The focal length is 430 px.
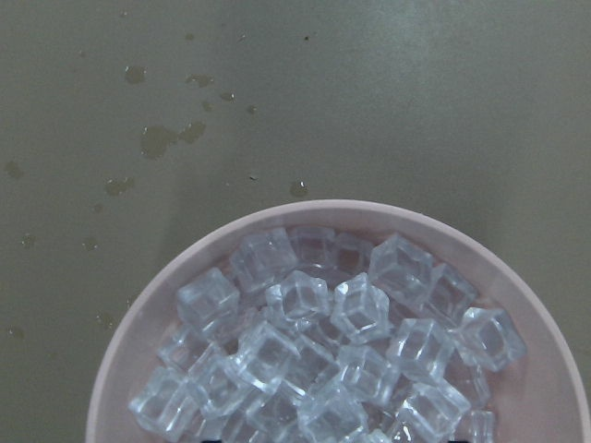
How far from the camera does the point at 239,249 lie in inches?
7.50

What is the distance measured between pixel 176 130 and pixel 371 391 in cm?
19.1

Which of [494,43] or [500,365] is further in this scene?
[494,43]

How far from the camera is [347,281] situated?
0.209 metres

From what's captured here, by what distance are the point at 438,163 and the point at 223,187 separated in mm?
136

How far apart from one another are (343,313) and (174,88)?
0.177 m

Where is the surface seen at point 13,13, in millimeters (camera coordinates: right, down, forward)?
(-185, -135, 277)

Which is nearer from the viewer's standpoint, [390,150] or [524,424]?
[524,424]

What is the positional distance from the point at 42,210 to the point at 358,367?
21.8 cm

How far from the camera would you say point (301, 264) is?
0.203m

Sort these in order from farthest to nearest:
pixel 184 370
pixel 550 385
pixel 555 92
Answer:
pixel 555 92, pixel 184 370, pixel 550 385

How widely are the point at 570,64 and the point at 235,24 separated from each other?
21.3cm

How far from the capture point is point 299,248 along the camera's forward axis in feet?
0.660

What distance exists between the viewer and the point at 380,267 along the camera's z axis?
0.199 metres

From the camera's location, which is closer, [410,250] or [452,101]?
[410,250]

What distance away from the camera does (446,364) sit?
20.1cm

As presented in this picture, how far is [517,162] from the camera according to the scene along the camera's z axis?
0.874 ft

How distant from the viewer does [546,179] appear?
26.6cm

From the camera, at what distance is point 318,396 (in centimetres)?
19.9

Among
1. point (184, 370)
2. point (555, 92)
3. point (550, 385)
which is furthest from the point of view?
point (555, 92)

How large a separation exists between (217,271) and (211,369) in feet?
0.156

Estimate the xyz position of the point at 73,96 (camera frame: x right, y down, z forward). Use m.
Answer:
(-0.144, -0.080, 0.274)

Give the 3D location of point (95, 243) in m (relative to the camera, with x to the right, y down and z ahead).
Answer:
(-0.128, 0.015, 0.271)
